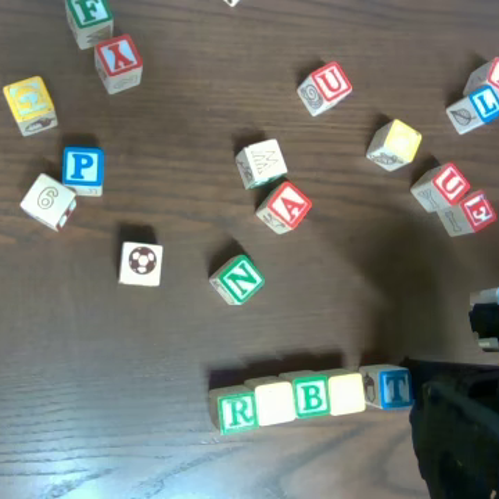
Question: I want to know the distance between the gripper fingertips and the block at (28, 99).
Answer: 310 millimetres.

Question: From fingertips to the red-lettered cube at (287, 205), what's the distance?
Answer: 292 millimetres.

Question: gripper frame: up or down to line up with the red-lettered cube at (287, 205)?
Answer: Down.

